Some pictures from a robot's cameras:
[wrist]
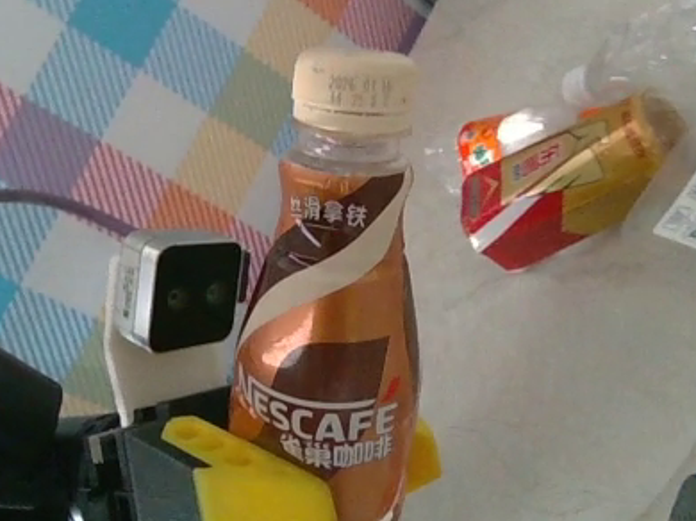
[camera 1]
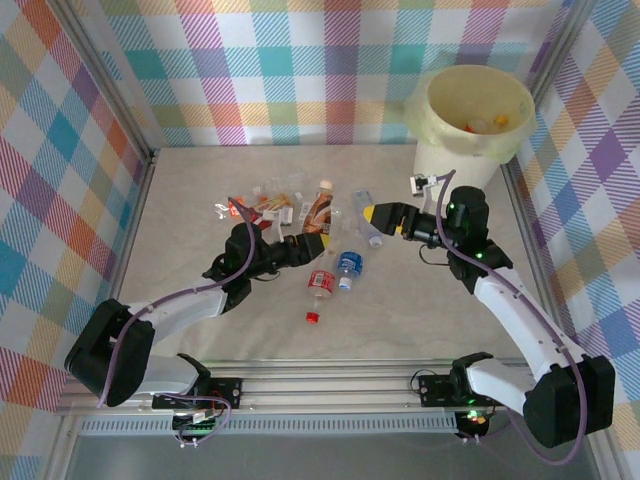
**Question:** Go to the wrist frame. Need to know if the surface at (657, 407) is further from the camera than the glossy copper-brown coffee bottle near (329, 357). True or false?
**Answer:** True.

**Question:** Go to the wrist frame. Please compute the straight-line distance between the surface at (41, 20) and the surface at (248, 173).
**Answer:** 27.3 centimetres.

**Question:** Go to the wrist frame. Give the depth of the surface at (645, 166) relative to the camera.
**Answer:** 40.0 centimetres.

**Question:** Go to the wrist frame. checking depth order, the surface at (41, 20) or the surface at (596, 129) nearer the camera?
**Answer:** The surface at (596, 129).

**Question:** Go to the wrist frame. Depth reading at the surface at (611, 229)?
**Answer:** 46.2 centimetres.

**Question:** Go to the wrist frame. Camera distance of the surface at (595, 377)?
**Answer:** 42.0 centimetres.

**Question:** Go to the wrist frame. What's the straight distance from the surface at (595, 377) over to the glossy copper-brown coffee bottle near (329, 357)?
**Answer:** 27.7 centimetres.

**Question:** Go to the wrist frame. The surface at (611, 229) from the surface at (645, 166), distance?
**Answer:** 7.0 centimetres.

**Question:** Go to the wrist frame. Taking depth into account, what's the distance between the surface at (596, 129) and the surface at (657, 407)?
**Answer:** 16.1 centimetres.

